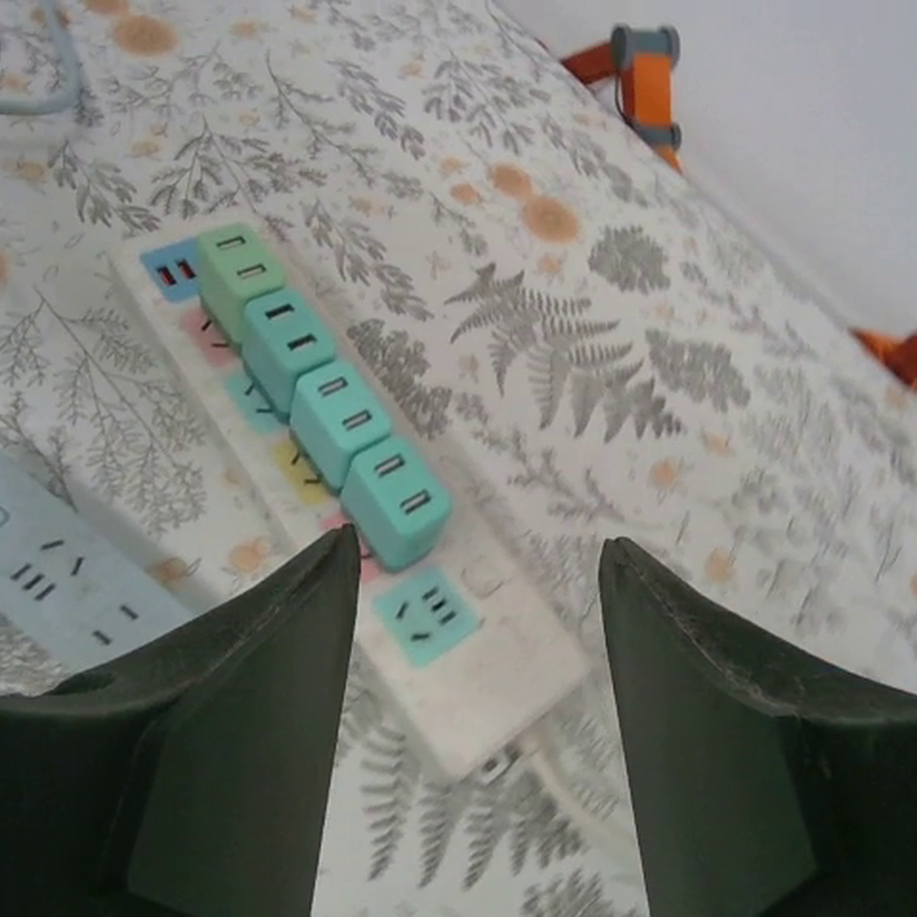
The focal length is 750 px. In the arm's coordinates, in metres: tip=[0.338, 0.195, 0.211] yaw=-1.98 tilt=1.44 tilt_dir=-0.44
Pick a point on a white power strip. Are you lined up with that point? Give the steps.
White power strip: at (27, 553)
Where the gripper would land, going straight down: (359, 747)
Offset right in the image ≈ -0.139 m
Offset up in the image ≈ 0.059 m
Image right, in the arm's axes = (cos(yaw), sin(yaw)) = (cos(-1.98), sin(-1.98)) = (-0.398, -0.917)
Image up, in the arm's axes = (-sin(yaw), cos(yaw)) = (0.917, -0.398)
Move = offset right * image right + offset up * image up = -0.139 * (-0.398, -0.917) + 0.059 * (0.917, -0.398) = (0.109, 0.104) m
New position = tip + move = (0.338, 0.195) + (0.109, 0.104) = (0.447, 0.299) m
Distance to move = sqrt(0.109^2 + 0.104^2) = 0.151 m
Lined up (within 0.02 m)? 0.151 >= 0.02, so no
